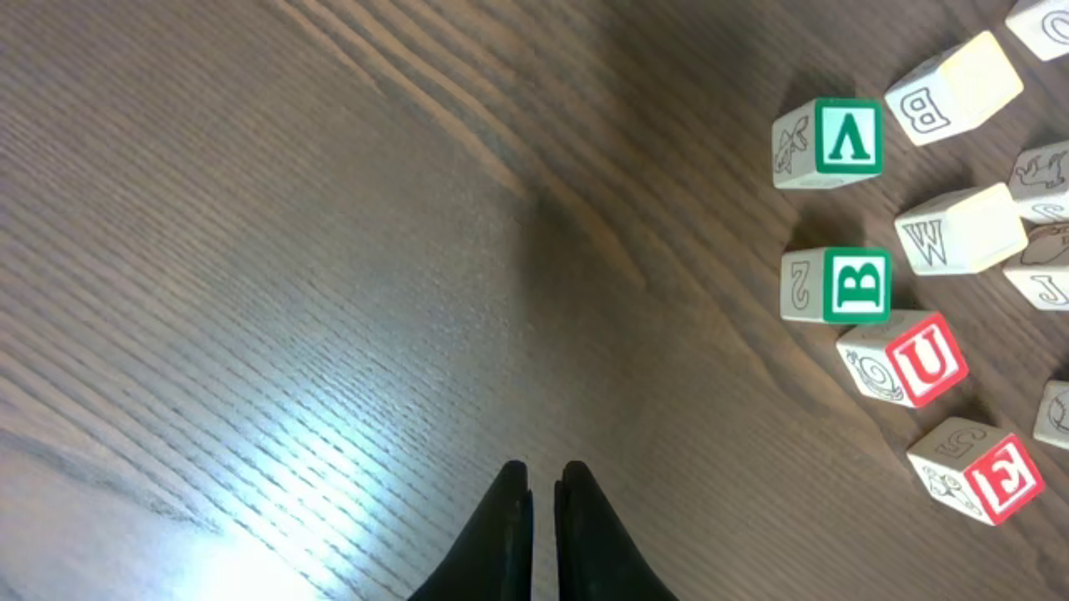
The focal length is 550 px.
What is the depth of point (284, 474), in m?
0.22
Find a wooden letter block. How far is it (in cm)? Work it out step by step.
Location: (971, 459)
Opposite edges: (938, 498), (1018, 438)
Apparent size = sqrt((1018 - 938)**2 + (498 - 438)**2) = 100 px
Physical size ~ 4.2 cm
Distance from the camera = focal length * physical size / apparent size = 550 * 4.2 / 100 = 23.1 cm
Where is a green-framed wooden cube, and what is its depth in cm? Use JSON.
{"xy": [829, 132], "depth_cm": 21.5}
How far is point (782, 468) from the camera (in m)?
0.25
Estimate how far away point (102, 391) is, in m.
0.21
